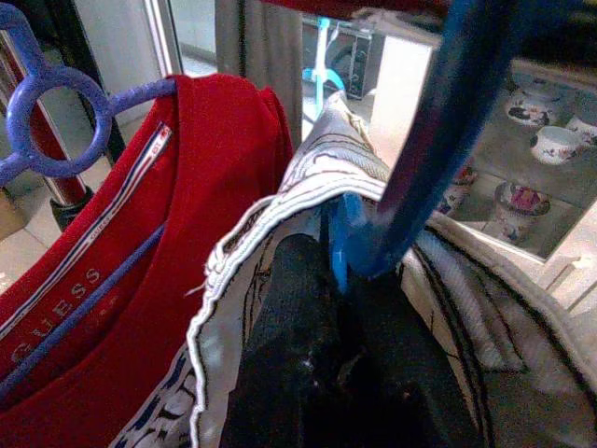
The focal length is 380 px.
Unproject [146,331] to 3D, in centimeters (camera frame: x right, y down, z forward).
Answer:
(-9.0, 6.9, 22.4)

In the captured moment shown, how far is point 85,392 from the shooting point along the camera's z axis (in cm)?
20.4

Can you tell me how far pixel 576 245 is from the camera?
52.4 cm

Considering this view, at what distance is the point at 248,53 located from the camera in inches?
33.65

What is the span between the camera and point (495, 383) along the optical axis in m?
0.082

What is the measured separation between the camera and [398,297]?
0.069 m

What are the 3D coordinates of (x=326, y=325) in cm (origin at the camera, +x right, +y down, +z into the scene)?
(0.5, 1.8, 6.2)

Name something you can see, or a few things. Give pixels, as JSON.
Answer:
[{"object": "purple plastic hanger", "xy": [51, 104]}, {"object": "blue plastic hanger", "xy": [438, 140]}]

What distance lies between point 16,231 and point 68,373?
1204 millimetres

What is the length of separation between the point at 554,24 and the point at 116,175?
0.654 feet

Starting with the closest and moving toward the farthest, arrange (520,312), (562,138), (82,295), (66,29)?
(520,312) < (82,295) < (562,138) < (66,29)

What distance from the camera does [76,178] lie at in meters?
0.222

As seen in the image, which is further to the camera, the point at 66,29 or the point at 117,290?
the point at 66,29

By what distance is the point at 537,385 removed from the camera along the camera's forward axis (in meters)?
0.076

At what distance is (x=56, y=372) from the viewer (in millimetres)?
196

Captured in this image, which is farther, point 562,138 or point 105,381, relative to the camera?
point 562,138

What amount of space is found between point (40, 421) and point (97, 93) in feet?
0.545

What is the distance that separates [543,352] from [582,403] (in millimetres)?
10
